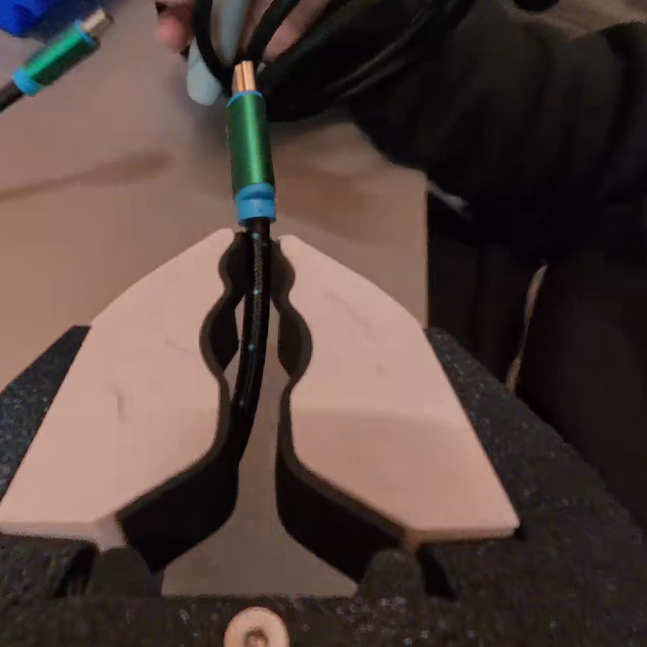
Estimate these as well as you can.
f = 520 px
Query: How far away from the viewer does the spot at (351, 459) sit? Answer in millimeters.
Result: Around 73 millimeters.
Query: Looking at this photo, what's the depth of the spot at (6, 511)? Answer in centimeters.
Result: I'd estimate 6.2 centimeters.
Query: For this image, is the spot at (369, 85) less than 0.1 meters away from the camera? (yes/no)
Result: no
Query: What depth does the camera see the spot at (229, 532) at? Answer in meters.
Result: Maybe 0.209 meters.
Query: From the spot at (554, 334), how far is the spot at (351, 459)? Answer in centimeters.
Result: Looks like 28.9 centimeters.
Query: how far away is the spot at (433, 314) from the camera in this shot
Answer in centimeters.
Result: I'd say 35.5 centimeters.
